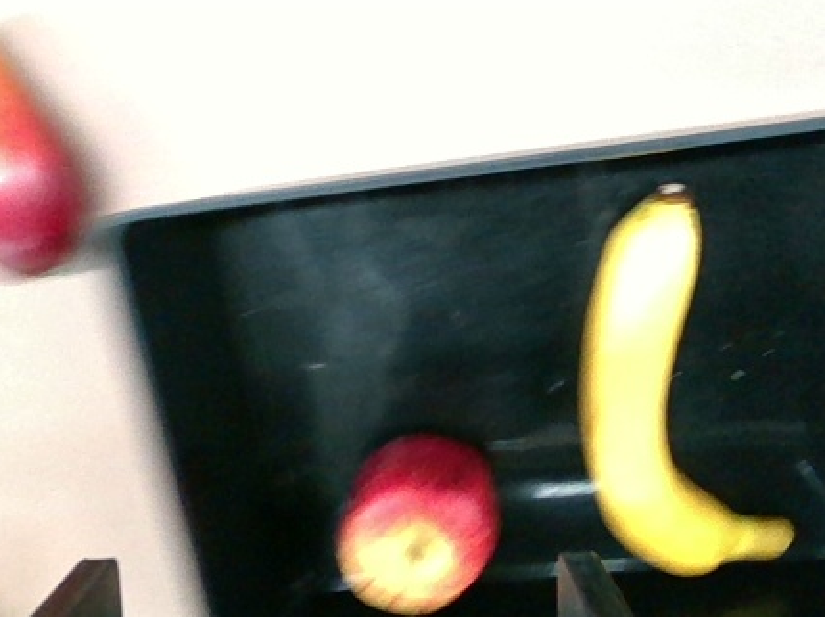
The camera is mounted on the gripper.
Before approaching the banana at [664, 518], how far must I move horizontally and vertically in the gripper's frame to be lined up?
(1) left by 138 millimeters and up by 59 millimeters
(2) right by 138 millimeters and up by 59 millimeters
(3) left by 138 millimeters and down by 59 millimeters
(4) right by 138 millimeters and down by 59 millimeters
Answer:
4
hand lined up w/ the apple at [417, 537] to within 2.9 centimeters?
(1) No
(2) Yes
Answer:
1
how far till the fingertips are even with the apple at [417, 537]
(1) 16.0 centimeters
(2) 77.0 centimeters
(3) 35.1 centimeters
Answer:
1
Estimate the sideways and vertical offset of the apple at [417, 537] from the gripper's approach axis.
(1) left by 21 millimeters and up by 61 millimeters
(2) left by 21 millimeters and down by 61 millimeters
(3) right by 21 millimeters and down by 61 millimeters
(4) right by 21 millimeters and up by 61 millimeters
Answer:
3
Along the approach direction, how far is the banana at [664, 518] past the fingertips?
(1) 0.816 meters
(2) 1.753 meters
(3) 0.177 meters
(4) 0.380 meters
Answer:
3
